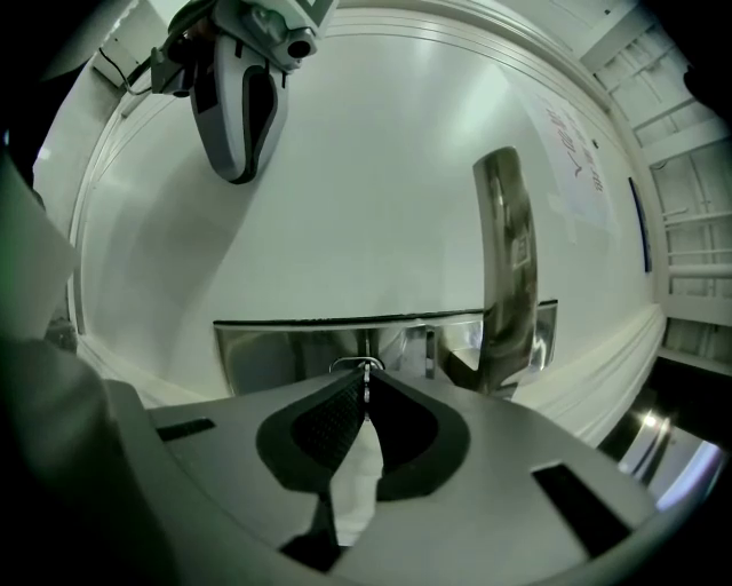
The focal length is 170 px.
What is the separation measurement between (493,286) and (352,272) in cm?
9.2

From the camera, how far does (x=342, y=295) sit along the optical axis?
0.129 meters

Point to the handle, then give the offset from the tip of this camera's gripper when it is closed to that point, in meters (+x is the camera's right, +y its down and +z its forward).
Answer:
[508,264], offset (0.066, -0.063, -0.047)

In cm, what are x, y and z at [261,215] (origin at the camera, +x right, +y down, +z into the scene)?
(-8.9, -6.2, 12.6)

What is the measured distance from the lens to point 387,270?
129mm

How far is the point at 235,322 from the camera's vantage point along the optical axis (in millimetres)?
127

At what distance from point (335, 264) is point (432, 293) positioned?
0.078m

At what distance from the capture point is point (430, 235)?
12.8cm

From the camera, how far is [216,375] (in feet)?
0.414

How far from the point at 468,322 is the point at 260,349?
0.538ft

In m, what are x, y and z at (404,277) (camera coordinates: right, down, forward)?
(0.028, -0.009, 0.129)

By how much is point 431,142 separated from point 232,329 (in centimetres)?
24.0

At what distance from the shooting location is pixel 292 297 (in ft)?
0.424

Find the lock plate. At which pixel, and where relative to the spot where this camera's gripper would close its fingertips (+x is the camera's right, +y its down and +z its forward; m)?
(286, 350), offset (-0.054, -0.006, 0.014)

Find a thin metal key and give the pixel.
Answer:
[367,370]

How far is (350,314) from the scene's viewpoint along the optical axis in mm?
129

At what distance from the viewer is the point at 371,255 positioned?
0.129 m

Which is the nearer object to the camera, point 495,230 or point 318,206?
point 495,230

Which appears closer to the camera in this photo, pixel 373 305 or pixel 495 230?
pixel 495 230
